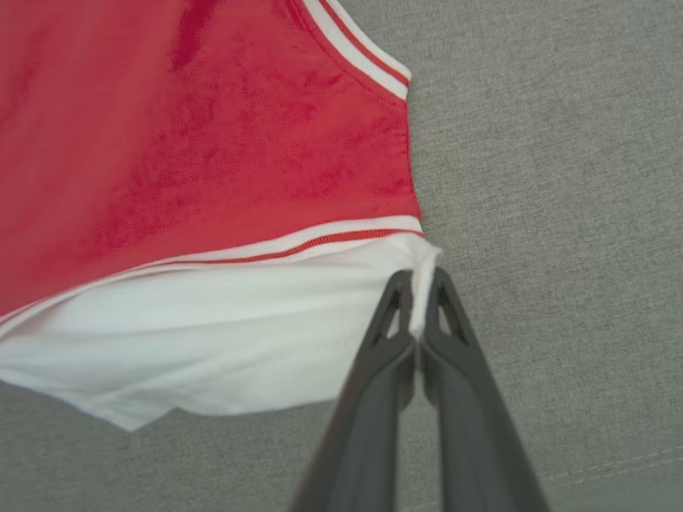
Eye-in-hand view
Question: distance from camera to the surface at 100,58?
Answer: 9.3 inches or so.

Question: Please tell me the depth of the surface at 167,459 as seen from the camera.
Answer: Depth: 8.0 inches.

Question: Say whether the surface at 533,166 is located less than 10 inches from the camera that shot this. (Y/N)
Answer: Y.

